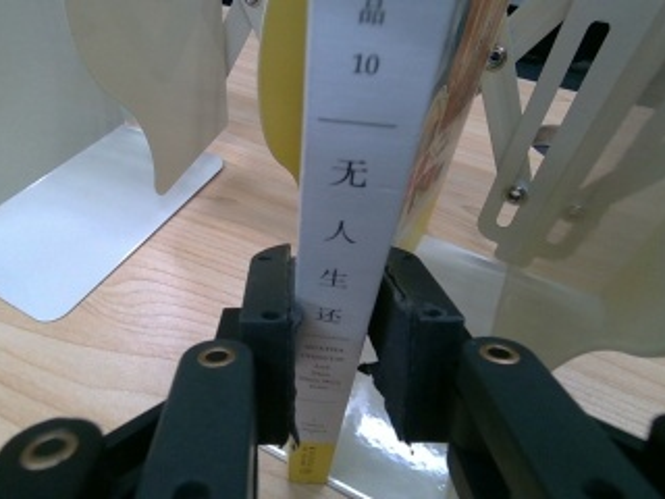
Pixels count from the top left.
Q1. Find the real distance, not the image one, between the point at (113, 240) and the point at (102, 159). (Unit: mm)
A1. It's about 72 millimetres.

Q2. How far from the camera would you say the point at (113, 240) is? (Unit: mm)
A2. Roughly 221 millimetres.

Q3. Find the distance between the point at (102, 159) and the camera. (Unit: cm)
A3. Maybe 26.4 centimetres.

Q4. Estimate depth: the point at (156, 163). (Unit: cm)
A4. Estimated at 23.1 centimetres.

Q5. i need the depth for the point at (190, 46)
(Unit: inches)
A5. Roughly 8.6 inches from the viewpoint.

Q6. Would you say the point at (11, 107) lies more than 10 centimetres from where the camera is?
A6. yep

